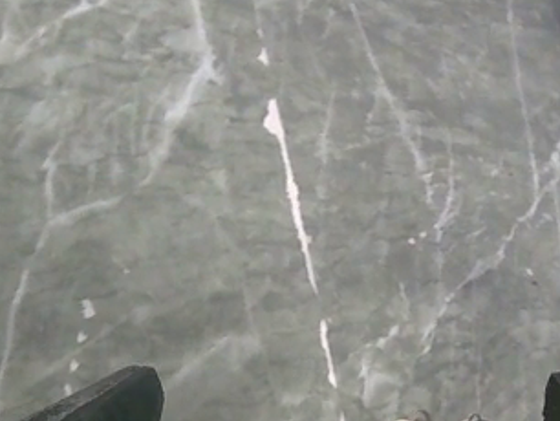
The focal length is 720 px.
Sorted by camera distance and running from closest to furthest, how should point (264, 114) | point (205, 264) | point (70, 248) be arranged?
point (70, 248)
point (205, 264)
point (264, 114)

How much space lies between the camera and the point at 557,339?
39.8 centimetres

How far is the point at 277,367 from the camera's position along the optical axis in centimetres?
29.1

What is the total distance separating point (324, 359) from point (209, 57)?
149 millimetres

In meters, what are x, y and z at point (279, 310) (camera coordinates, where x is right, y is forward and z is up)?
(0.000, 0.304, -0.042)

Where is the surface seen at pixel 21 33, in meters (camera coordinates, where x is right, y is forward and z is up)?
(-0.098, 0.300, 0.066)

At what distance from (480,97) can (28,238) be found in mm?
306

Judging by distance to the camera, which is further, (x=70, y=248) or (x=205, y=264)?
(x=205, y=264)

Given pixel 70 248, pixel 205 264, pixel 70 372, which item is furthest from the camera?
pixel 205 264

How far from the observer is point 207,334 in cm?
28.1

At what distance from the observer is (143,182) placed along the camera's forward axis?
0.298 meters

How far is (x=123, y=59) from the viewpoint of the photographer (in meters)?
0.321

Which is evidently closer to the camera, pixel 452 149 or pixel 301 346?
pixel 301 346

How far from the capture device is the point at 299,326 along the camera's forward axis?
1.003 feet

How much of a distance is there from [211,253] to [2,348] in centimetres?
9.0

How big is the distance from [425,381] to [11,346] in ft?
0.596

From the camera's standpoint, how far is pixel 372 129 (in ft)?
1.279

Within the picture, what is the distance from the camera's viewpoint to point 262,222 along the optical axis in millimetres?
321

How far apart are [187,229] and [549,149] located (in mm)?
296

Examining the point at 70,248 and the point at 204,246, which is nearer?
the point at 70,248

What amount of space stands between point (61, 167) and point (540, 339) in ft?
0.879

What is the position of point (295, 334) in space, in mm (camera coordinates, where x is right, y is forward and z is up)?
(7, 303, -52)

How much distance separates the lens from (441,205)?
0.393 m
